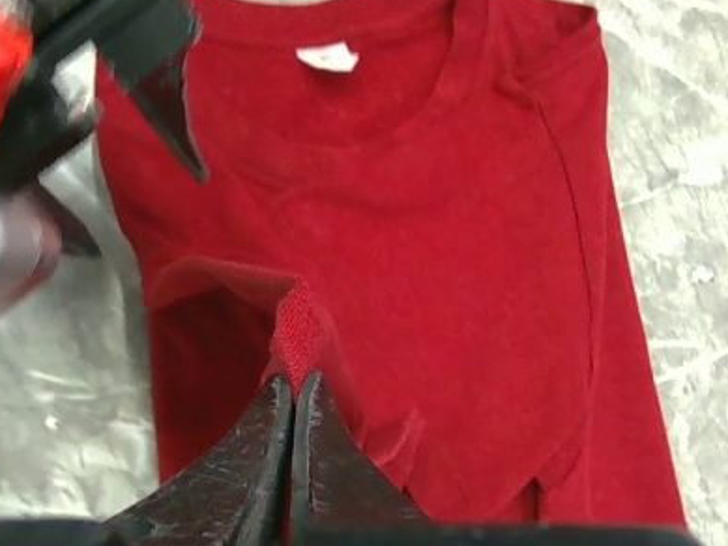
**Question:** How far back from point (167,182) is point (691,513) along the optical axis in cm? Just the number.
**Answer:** 7.7

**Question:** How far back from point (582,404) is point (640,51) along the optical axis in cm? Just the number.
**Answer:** 8.2

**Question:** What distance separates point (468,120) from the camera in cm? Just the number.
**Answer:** 38.8

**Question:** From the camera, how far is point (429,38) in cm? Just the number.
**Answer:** 39.2

